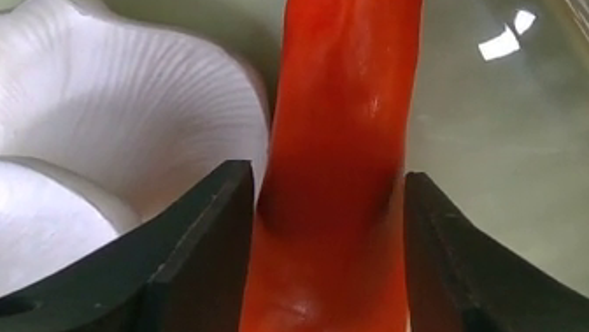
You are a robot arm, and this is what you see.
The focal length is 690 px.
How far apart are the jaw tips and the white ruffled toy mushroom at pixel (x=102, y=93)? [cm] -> 5.0
